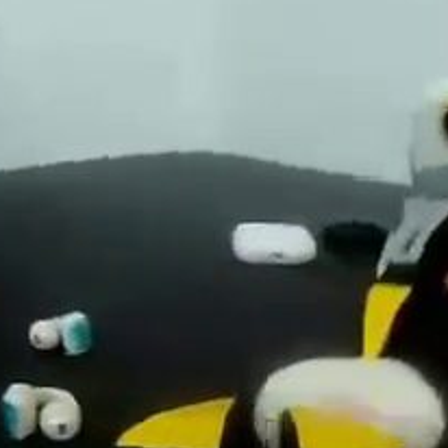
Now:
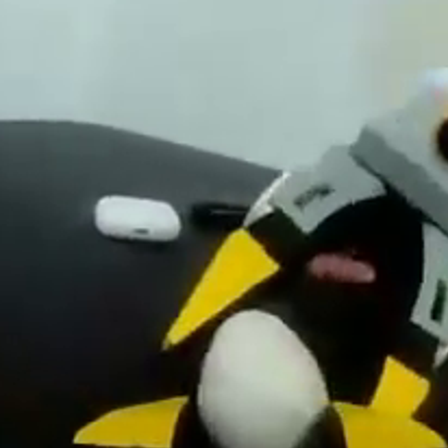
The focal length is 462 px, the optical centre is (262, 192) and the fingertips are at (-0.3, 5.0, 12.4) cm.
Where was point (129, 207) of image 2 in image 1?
[263, 233]
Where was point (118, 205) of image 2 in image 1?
[253, 231]
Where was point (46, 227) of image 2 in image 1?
[189, 258]
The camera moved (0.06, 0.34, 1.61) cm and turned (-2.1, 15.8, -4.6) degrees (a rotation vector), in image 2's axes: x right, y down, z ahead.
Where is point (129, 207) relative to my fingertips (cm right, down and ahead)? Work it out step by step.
Match in image 1: (263, 233)
Lens distortion: small
Corrected for the turn = (263, 233) rotated by (2.1, -15.8, 4.6) degrees = (130, 212)
Disparity in y = 212 - 207 = 5 px, too small to triangulate
Estimated depth ≈ 30.6 cm
Right of the camera ≈ -9.1 cm
Down from the camera ≈ 1.0 cm
Offset = (right, down, depth) - fingertips = (-9.1, 1.0, 30.6) - (-0.3, 5.0, 12.4) = (-8.8, -4.0, 18.2) cm
Would the fingertips close on that exact spot? no
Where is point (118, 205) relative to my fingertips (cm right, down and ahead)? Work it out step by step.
Match in image 1: (253, 231)
Lens distortion: small
Corrected for the turn = (253, 231) rotated by (2.1, -15.8, 4.6) degrees = (119, 209)
Disparity in y = 209 - 205 = 4 px, too small to triangulate
Estimated depth ≈ 30.7 cm
Right of the camera ≈ -9.9 cm
Down from the camera ≈ 0.9 cm
Offset = (right, down, depth) - fingertips = (-9.9, 0.9, 30.7) - (-0.3, 5.0, 12.4) = (-9.6, -4.1, 18.3) cm
Would the fingertips close on that exact spot? no
